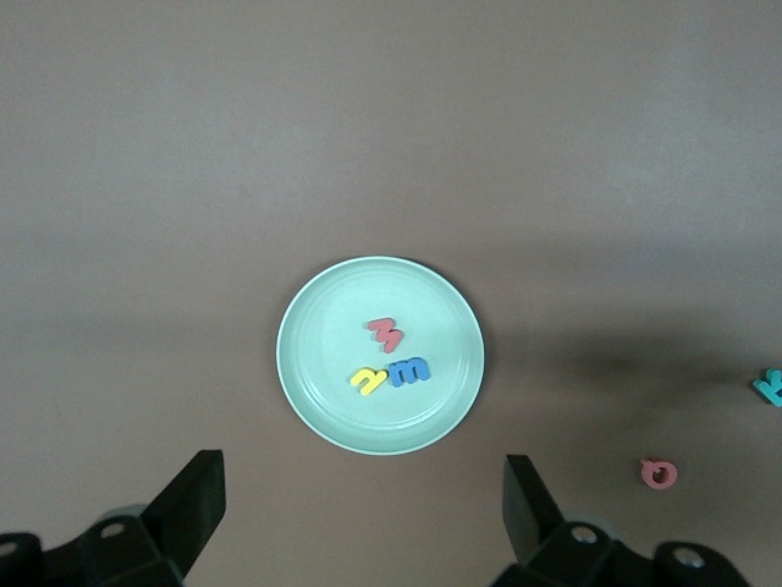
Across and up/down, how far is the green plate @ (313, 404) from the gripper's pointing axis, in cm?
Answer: Left: 7.3 centimeters / down: 7.2 centimeters.
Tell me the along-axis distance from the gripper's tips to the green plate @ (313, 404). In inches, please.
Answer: 12.3 inches.
